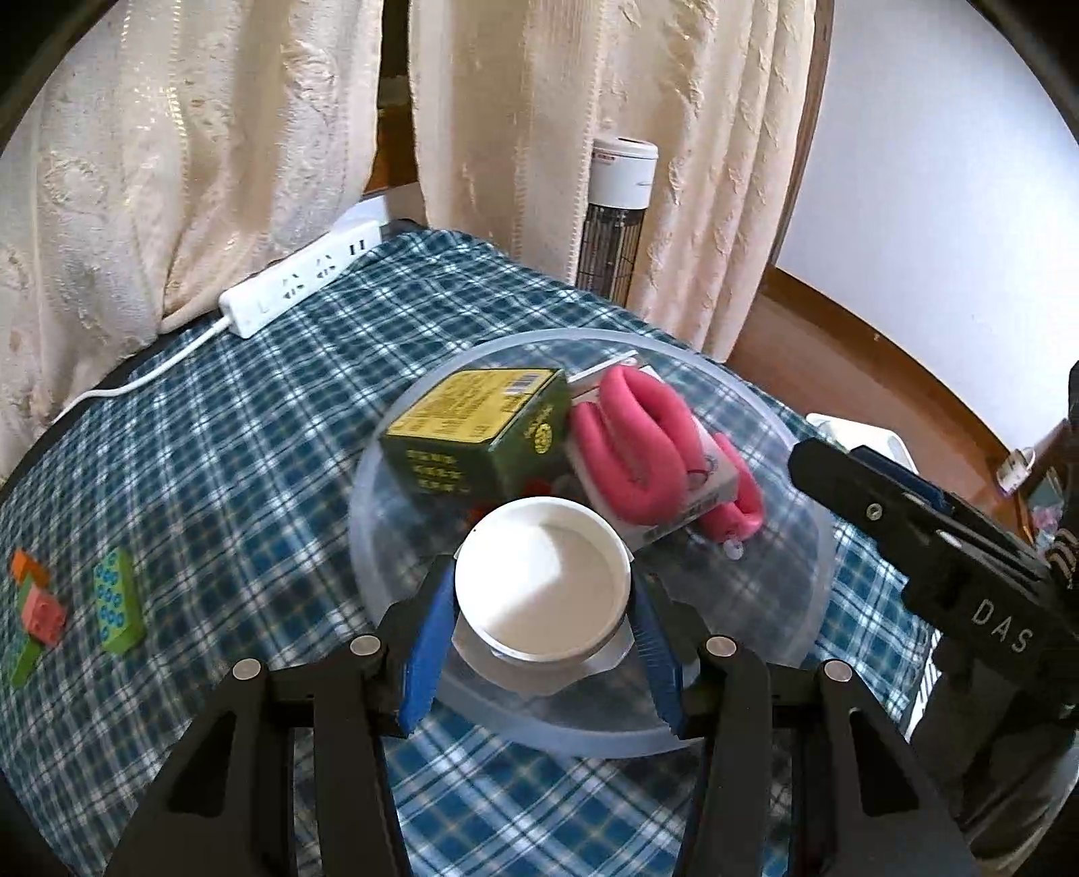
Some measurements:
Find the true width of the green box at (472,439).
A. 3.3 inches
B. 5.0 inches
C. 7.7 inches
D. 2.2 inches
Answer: A. 3.3 inches
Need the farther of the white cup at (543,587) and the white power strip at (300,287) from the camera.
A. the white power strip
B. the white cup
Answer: A. the white power strip
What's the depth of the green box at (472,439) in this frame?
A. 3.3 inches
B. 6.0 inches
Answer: B. 6.0 inches
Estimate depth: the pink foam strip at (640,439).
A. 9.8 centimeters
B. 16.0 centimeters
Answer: B. 16.0 centimeters
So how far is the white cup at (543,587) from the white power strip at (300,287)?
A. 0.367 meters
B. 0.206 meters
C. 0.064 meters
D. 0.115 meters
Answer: A. 0.367 meters
